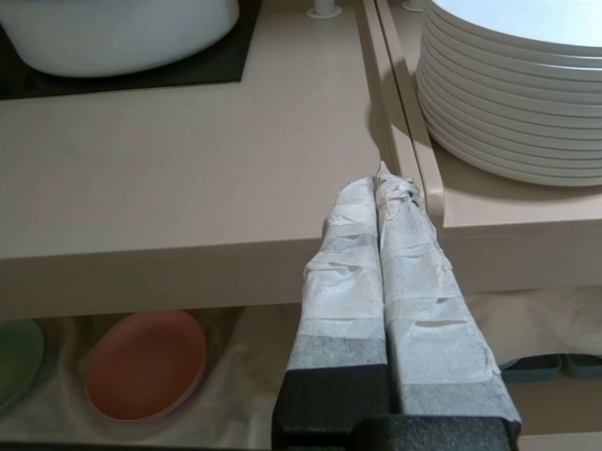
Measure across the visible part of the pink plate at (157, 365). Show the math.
Physical span ≈ 18.6 cm
Edge pixels: (86, 371), (204, 362)
Span in pixels = √((204 - 86)² + (371 - 362)²) = 118 px
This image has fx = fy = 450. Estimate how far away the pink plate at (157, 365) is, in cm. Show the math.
Depth = focal length × physical span / span in pixels = 450 × 18.6 / 118 = 70.9 cm
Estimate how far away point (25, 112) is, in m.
0.510
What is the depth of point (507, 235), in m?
0.354
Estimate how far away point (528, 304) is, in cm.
58.5
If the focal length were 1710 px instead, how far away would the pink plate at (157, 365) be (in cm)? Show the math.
Depth = focal length × physical span / span in pixels = 1710 × 18.6 / 118 = 269.5 cm
